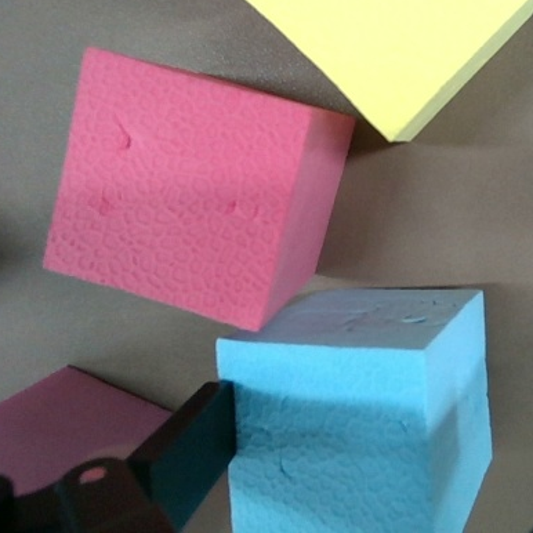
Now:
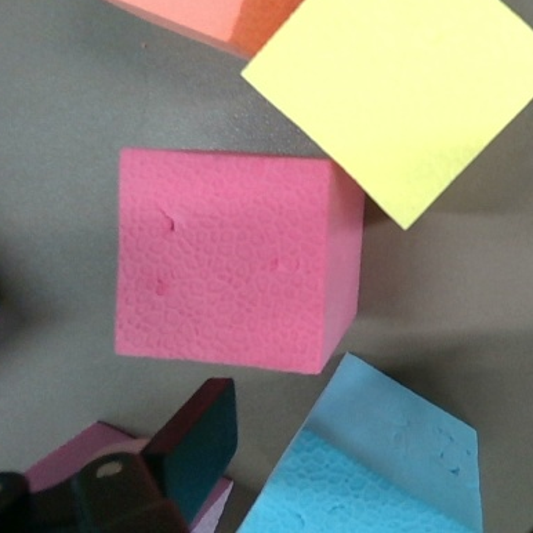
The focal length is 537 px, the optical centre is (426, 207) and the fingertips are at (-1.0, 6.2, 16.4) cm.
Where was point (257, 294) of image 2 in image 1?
[207, 235]
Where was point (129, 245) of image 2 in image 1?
[77, 154]
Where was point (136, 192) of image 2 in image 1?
[95, 98]
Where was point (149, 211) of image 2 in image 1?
[106, 122]
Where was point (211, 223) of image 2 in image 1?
[172, 148]
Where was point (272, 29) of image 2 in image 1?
out of view
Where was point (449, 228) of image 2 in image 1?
[438, 162]
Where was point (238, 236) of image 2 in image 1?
[198, 169]
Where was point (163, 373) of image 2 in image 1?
[127, 312]
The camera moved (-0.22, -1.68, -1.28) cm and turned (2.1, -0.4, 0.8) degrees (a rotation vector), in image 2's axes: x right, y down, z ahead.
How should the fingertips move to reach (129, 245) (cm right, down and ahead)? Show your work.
Match in image 1: (77, 154)
Lens distortion: small
With the camera's turn undone = (77, 154) rotated by (-2.1, 0.4, -0.8) degrees = (83, 179)
Disparity in y = 179 − 245 = -66 px
Pixels from centre = 179 − 207 = -28 px
Depth = (focal length × move down − pixels from centre × move ahead) ÷ disparity = (537 × (-1.68) − (-28) × (-1.28)) ÷ (-66) = (-902.16 − 35.84) ÷ (-66) = -938 ÷ (-66) = 14.2 cm
Right of the camera = (x − centre x) × depth ÷ focal length = (129 − 426) × 14.2 ÷ 537 = -7.9 cm
Down from the camera = (y − centre y) × depth ÷ focal length = (245 − 207) × 14.2 ÷ 537 = 1.0 cm
Offset = (right, down, depth) − fingertips = (-7.9, 1.0, 14.2) − (-1.0, 6.2, 16.4) = (-6.9, -5.2, -2.2) cm
Between the fingers? no
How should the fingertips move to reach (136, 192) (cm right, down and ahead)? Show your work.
Match in image 1: (95, 98)
Lens distortion: small
With the camera's turn undone = (95, 98) rotated by (-2.1, 0.4, -0.8) degrees = (101, 123)
Disparity in y = 123 − 192 = -69 px
Pixels from centre = 123 − 207 = -84 px
Depth = (focal length × move down − pixels from centre × move ahead) ÷ disparity = (537 × (-1.68) − (-84) × (-1.28)) ÷ (-69) = (-902.16 − 107.52) ÷ (-69) = -1009.68 ÷ (-69) = 14.6 cm
Right of the camera = (x − centre x) × depth ÷ focal length = (136 − 426) × 14.6 ÷ 537 = -7.9 cm
Down from the camera = (y − centre y) × depth ÷ focal length = (192 − 207) × 14.6 ÷ 537 = -0.4 cm
Offset = (right, down, depth) − fingertips = (-7.9, -0.4, 14.6) − (-1.0, 6.2, 16.4) = (-6.9, -6.6, -1.8) cm
Between the fingers? no
